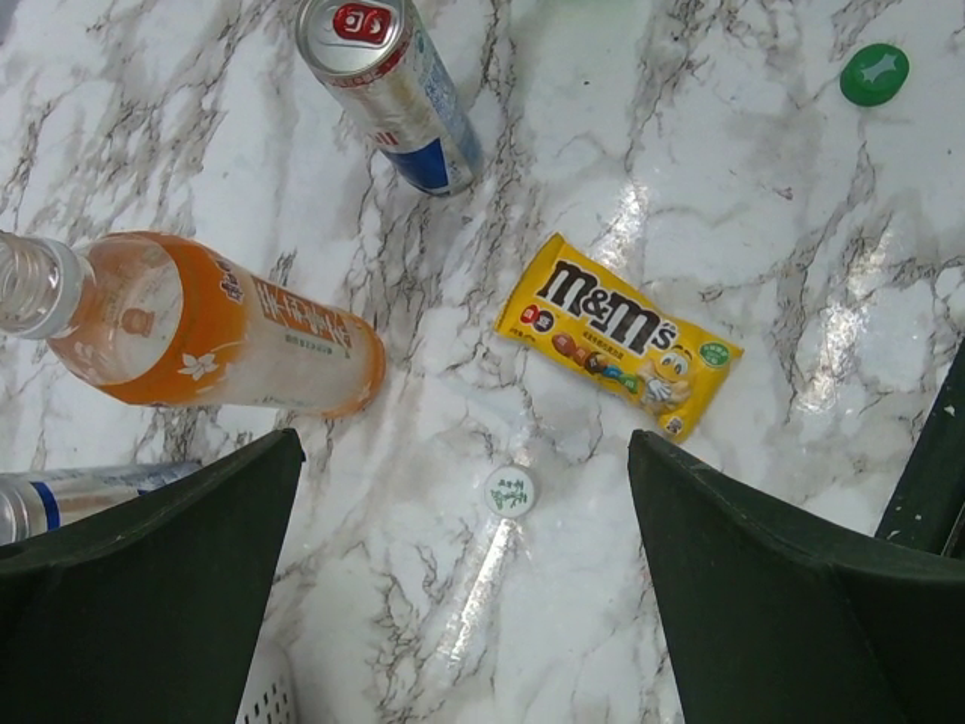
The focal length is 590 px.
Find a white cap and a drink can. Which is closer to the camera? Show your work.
White cap: at (510, 489), depth ≈ 34.3 cm
Drink can: at (370, 52), depth ≈ 24.3 cm
Depths: 24.3 < 34.3
Answer: drink can
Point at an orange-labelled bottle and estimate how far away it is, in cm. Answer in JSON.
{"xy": [148, 315], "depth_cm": 19.1}
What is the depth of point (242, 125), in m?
0.410
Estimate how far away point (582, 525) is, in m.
0.333
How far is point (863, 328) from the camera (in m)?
0.311
